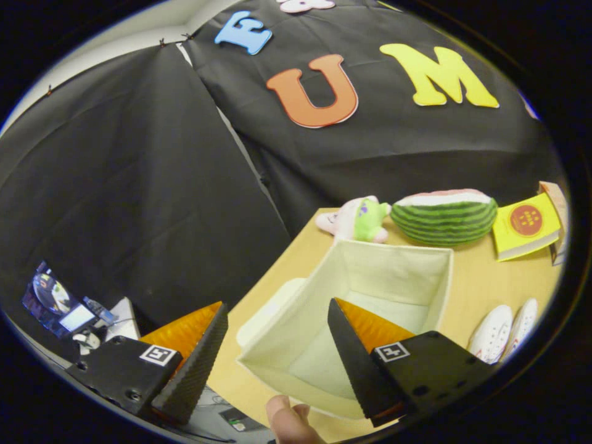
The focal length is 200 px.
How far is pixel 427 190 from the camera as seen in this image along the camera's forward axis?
1.869 ft

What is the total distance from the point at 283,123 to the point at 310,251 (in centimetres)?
55.4

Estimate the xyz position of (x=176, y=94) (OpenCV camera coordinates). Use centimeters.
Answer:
(-52.1, -68.5, 58.7)

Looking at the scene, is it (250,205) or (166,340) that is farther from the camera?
(250,205)

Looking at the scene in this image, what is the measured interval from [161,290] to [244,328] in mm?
559

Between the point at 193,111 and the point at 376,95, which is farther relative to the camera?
the point at 193,111

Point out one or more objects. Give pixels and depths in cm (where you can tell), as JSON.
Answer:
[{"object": "small lit screen", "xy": [77, 317]}, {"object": "striped watermelon-slice cushion", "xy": [444, 216], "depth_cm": 34.0}, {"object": "yellow paperback book", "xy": [525, 226]}, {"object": "pink-and-green plush toy", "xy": [359, 220], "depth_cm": 47.2}, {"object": "pale wooden table", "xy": [482, 280]}]

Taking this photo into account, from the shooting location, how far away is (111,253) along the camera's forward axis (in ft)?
1.825

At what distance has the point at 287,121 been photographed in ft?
2.181

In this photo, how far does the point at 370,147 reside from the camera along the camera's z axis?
592 mm

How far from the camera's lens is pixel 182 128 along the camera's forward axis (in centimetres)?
66.3

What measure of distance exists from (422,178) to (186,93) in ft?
3.474

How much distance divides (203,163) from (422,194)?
810mm

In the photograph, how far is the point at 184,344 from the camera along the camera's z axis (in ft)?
0.232

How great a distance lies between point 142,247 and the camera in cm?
65.0

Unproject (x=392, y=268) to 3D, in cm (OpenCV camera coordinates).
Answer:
(15.6, 8.4, 28.3)

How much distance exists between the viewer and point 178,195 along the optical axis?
717 millimetres

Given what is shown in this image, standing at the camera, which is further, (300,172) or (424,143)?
(300,172)
